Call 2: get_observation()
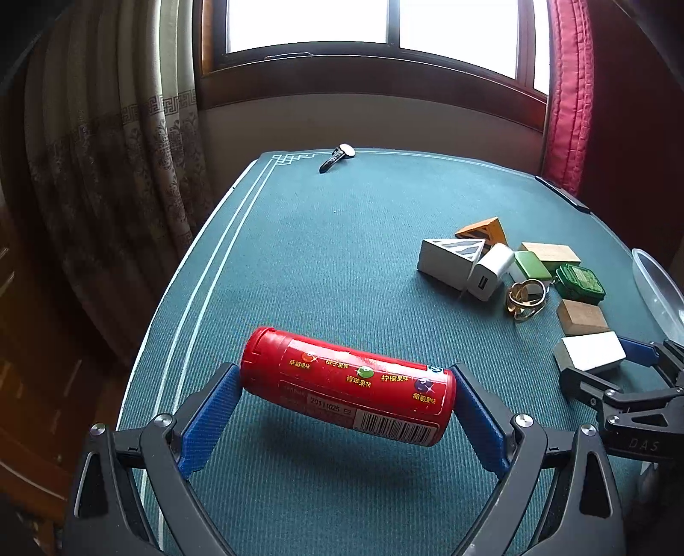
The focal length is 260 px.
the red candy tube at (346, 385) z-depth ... 3.8 in
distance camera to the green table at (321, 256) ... 8.7 in
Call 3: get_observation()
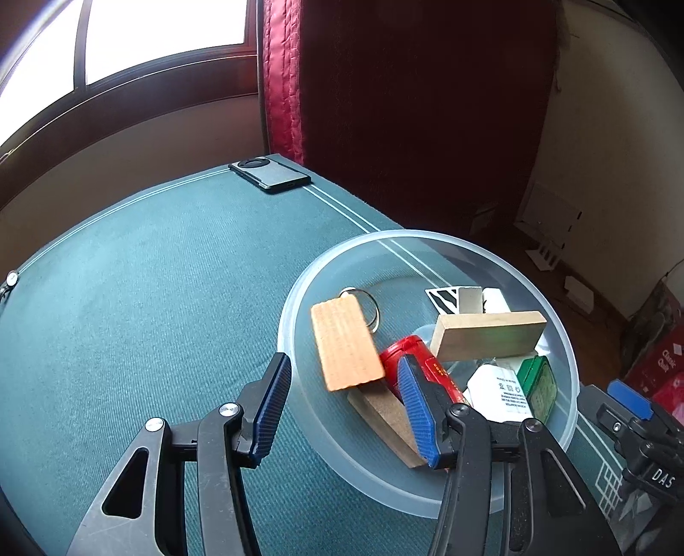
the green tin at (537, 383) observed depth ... 5.1 in
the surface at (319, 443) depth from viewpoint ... 4.1 in
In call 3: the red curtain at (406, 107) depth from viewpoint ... 18.3 in
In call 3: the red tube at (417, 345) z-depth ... 6.0 in
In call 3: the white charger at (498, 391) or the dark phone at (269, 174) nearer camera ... The white charger
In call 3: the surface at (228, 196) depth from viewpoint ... 12.9 in
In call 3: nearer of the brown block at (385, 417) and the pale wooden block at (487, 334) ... The brown block
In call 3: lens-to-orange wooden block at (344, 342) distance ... 5.6 in
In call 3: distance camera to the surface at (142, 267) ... 8.5 in
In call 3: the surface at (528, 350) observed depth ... 6.3 in
